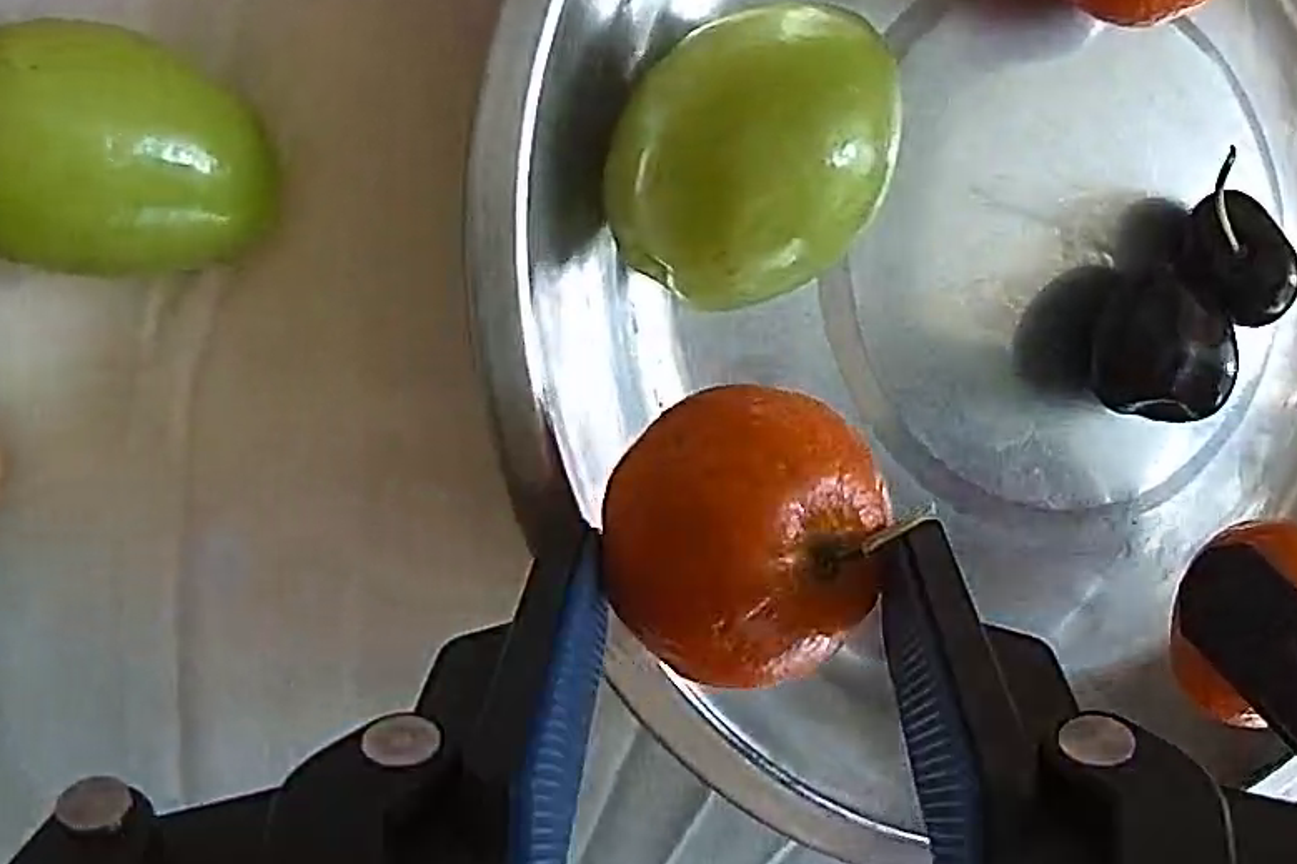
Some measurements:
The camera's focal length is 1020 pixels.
By true physical size, the smaller of the green fruit at 753,148 and the dark cherry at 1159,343 is the dark cherry.
direction to move the green fruit at 753,148 to reach the dark cherry, left or right: right
Toward the dark cherry, the green fruit at 753,148 must move in the image in this vertical direction: down.
